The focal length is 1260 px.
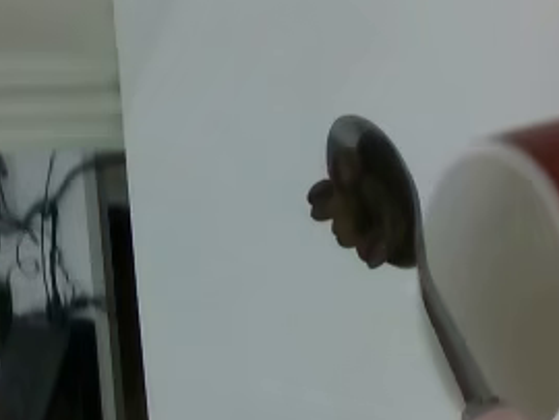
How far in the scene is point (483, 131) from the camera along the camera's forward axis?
0.474 metres

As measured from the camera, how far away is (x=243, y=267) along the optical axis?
0.706 meters

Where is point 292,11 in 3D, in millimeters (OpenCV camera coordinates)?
(6, -95, 620)

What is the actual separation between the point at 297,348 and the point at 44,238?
2.899 feet

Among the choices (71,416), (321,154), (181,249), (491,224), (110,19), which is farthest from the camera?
(71,416)

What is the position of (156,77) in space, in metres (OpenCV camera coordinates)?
(-0.080, -0.086, 0.823)

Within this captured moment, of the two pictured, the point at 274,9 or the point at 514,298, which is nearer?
the point at 514,298

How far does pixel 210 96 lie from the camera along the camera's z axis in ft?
2.401

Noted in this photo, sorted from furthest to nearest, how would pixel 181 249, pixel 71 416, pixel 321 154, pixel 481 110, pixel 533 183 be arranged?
pixel 71 416 > pixel 181 249 > pixel 321 154 > pixel 481 110 > pixel 533 183

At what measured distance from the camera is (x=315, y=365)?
2.060ft

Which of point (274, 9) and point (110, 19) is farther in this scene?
point (110, 19)

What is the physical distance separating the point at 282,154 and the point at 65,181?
752 millimetres

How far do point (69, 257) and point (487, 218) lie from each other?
1.108 meters

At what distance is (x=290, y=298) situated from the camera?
64.8cm

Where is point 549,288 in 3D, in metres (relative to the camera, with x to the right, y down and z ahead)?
(0.067, 0.020, 0.325)

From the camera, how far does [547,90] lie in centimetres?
43.9

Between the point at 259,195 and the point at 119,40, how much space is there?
26.6 cm

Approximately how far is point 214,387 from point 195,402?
42 millimetres

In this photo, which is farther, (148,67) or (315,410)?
(148,67)

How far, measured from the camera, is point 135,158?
0.884m

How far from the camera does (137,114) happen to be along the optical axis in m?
0.869

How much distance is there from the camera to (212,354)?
2.516ft

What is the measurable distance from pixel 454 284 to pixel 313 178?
0.272 meters
